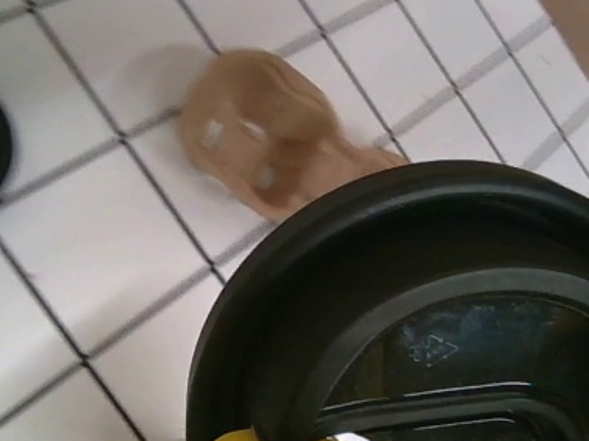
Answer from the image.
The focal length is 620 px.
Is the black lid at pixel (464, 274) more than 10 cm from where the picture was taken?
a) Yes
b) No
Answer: b
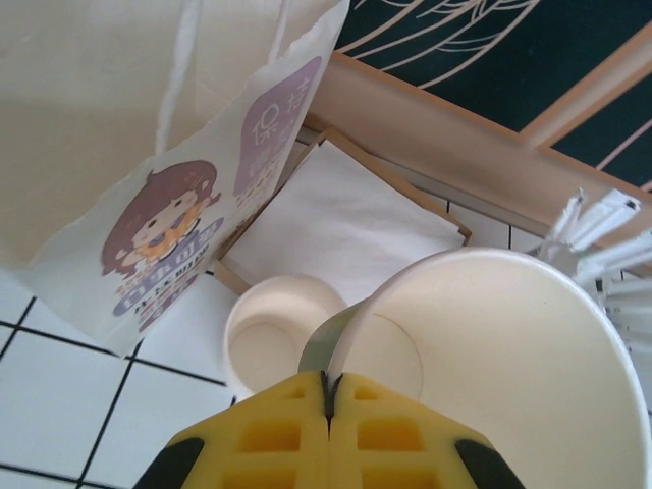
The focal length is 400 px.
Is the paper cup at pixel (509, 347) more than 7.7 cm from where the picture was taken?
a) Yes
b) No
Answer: a
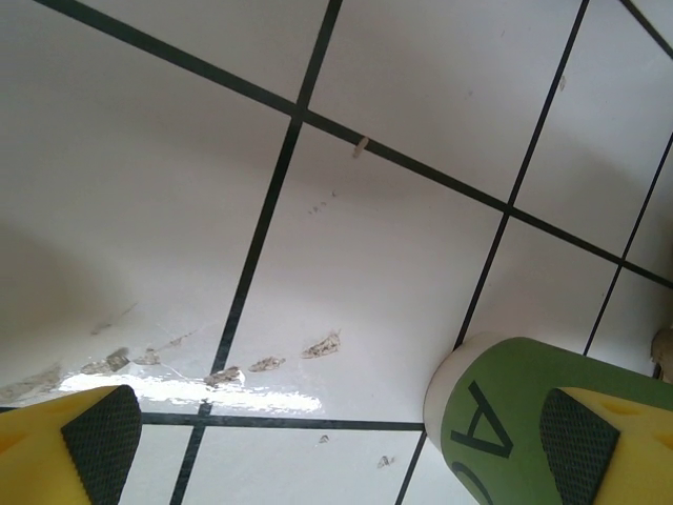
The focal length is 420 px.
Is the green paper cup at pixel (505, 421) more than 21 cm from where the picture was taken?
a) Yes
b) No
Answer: b
